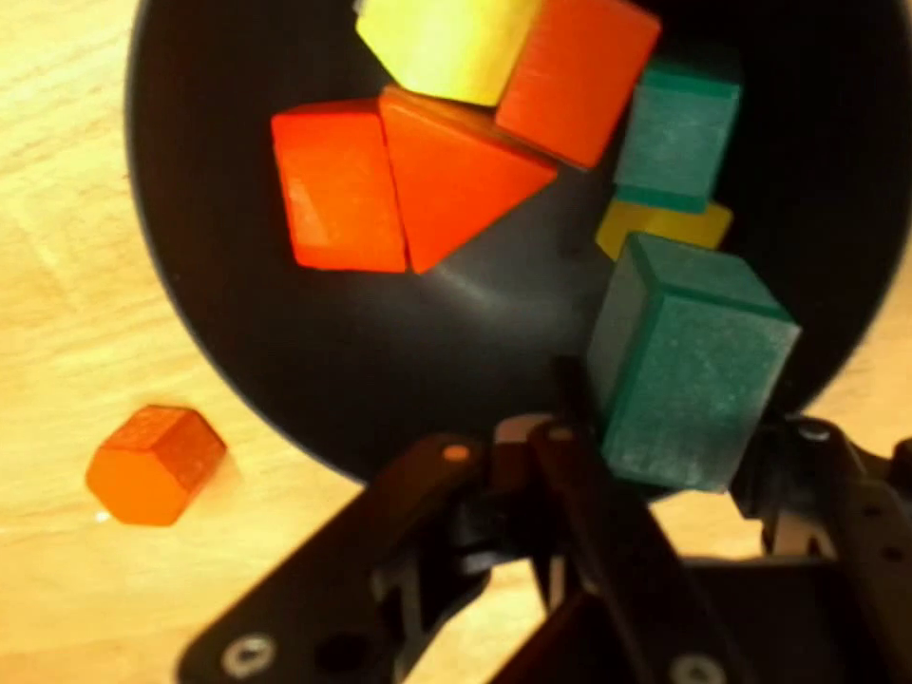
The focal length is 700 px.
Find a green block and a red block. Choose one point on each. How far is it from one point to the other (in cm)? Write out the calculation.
Green block: pixel (693, 340), depth ≈ 12.7 cm
Red block: pixel (591, 39), depth ≈ 15.6 cm
Difference across the image ≈ 7.0 cm
Depth difference = 15.6 - 12.7 = 2.9 cm
Total distance = sqrt(difference across the image^2 + depth difference^2) = sqrt(7.0^2 + 2.9^2) = 7.6 cm
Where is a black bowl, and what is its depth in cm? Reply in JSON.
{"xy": [371, 359], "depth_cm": 20.4}
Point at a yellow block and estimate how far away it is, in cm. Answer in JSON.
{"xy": [444, 44], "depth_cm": 16.3}
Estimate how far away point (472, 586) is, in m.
0.122
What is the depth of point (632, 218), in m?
0.193
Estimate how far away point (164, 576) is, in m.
0.309
